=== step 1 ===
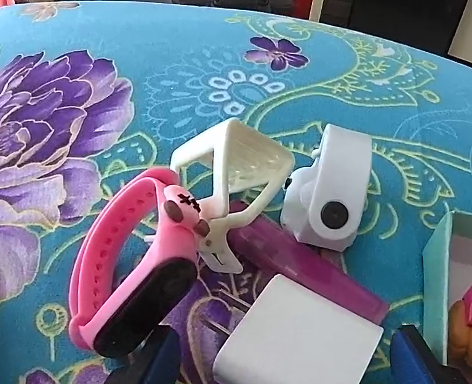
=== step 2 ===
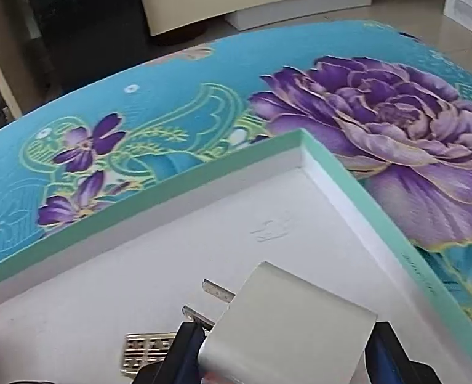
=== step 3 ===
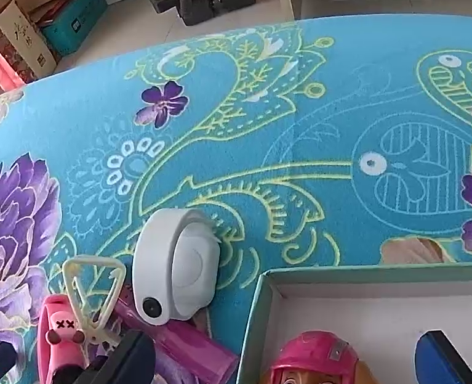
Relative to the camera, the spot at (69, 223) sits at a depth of ten inches.
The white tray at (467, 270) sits five inches from the camera.
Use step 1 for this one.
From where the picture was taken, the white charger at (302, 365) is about four inches away.
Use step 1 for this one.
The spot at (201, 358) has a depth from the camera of five inches.
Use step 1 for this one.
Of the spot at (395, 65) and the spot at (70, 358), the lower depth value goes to the spot at (70, 358).
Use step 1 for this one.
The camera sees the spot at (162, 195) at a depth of five inches.
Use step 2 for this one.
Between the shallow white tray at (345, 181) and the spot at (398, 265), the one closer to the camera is the spot at (398, 265).
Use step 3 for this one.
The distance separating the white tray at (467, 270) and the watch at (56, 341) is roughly seven inches.
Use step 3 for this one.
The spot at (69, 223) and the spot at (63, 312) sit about four inches from each other.
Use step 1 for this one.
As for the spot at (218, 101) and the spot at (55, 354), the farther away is the spot at (218, 101).
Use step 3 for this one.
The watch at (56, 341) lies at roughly six inches from the camera.
